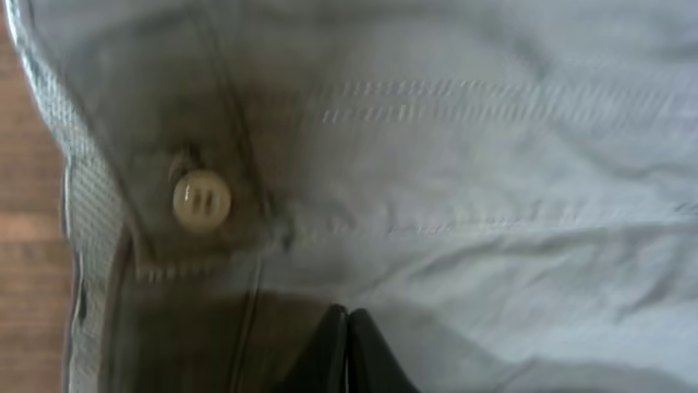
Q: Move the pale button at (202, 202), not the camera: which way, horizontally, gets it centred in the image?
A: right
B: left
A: A
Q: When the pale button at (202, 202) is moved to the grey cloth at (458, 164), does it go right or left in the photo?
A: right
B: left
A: A
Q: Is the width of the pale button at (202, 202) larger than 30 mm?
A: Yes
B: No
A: B
